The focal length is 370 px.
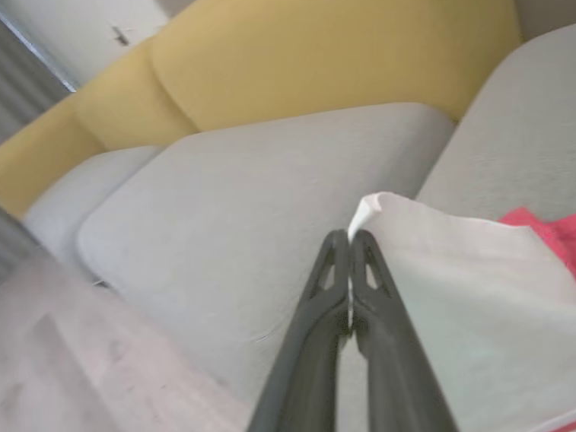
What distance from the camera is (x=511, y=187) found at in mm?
335

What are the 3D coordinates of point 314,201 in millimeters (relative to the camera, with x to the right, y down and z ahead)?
(42, -22, 570)

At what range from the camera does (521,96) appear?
0.437 metres

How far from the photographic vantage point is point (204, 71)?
1162 millimetres

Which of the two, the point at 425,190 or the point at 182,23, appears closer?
the point at 425,190

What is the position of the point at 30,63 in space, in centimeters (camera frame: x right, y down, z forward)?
(-186.6, -111.8, 293.7)

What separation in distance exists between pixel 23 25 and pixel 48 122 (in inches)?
35.82

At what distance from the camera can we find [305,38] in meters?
0.794

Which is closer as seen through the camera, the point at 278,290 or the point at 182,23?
the point at 278,290

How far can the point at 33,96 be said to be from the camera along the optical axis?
2.971 m

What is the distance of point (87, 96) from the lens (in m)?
2.006

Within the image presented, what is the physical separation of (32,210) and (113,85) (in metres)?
0.868

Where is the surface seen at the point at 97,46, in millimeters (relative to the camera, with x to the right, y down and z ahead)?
(-1047, -947, 2198)

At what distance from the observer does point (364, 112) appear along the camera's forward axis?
0.725 meters

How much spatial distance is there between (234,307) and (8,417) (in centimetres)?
139.1

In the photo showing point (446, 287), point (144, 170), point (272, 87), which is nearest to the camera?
point (446, 287)

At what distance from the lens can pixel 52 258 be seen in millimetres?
2563

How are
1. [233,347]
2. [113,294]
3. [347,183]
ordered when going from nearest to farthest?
[233,347] → [347,183] → [113,294]

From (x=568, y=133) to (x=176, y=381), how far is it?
104.3 centimetres

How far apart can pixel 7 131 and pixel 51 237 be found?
184.7 centimetres

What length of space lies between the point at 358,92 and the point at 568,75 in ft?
1.466

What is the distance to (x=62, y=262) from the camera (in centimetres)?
157.9

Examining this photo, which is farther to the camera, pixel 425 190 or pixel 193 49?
pixel 193 49
